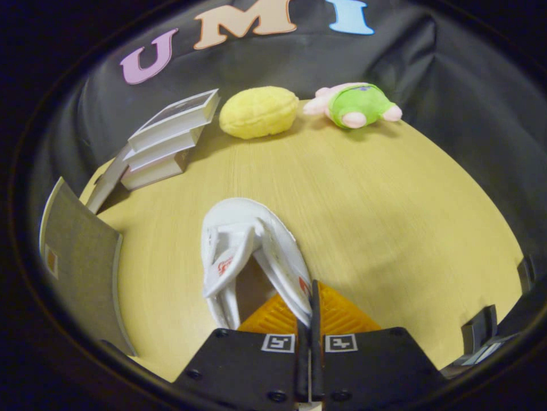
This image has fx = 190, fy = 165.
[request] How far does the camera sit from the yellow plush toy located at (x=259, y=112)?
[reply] ~31 cm
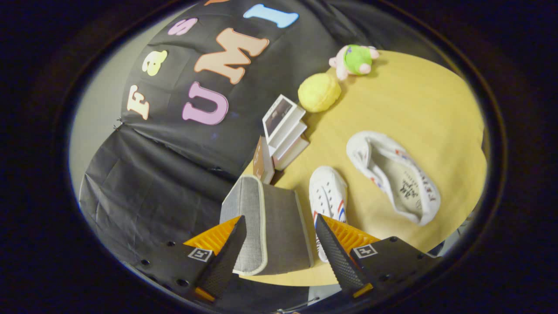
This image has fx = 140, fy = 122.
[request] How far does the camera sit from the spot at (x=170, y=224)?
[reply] ~58 cm
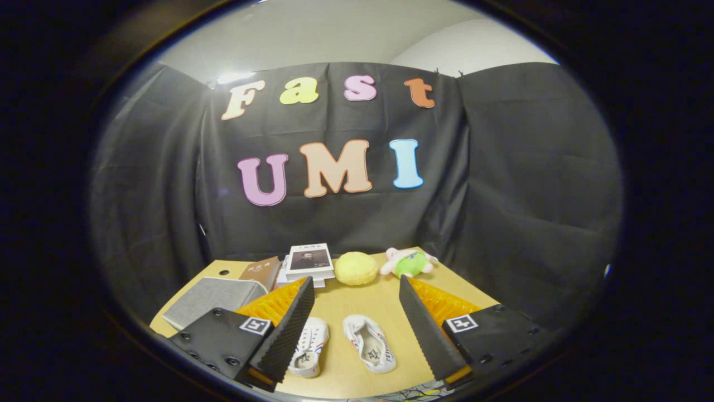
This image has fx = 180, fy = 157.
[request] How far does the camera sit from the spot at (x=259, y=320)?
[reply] ~7 cm
